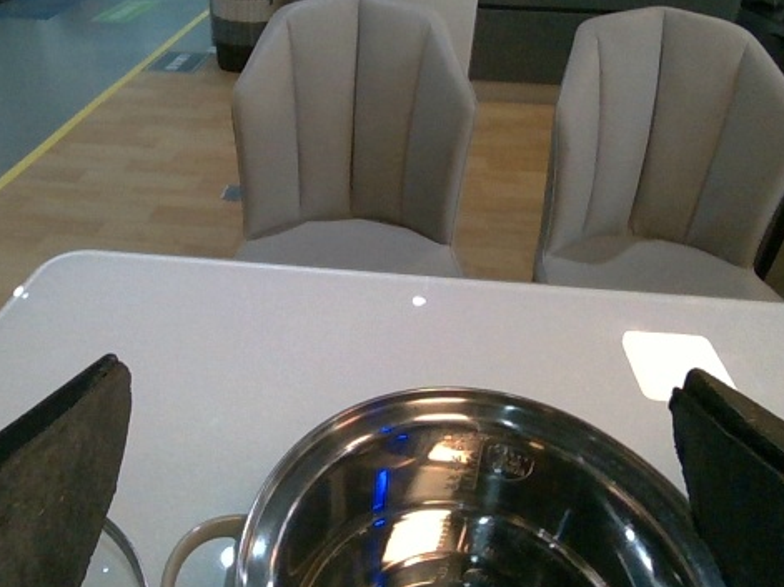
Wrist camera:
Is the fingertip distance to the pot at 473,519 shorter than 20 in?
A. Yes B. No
A

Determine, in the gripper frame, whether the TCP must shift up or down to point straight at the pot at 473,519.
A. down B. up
A

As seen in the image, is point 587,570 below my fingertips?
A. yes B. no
A

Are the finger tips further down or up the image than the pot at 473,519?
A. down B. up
B

